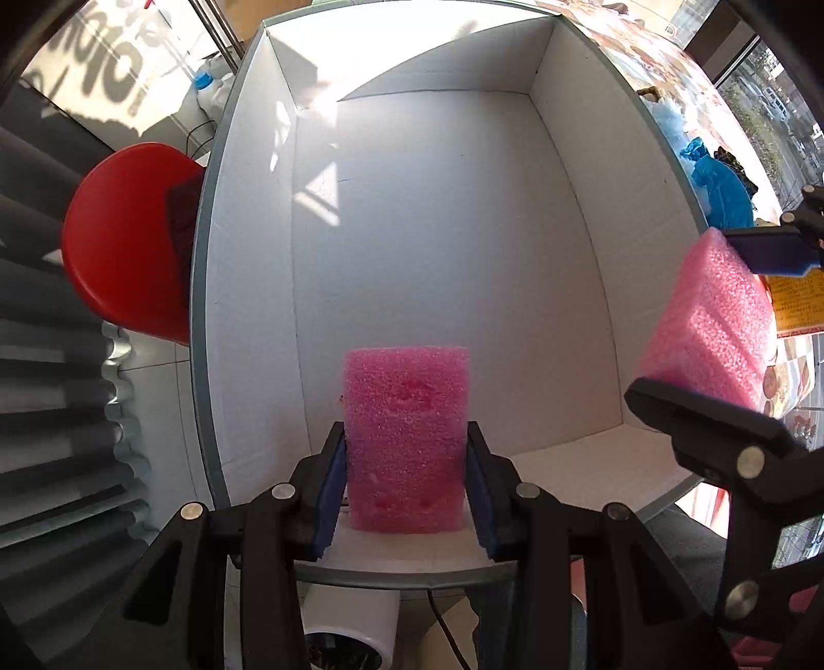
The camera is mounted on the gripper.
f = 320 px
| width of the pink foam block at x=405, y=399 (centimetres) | 4.1 |
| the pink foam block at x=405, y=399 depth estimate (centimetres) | 10.5 |
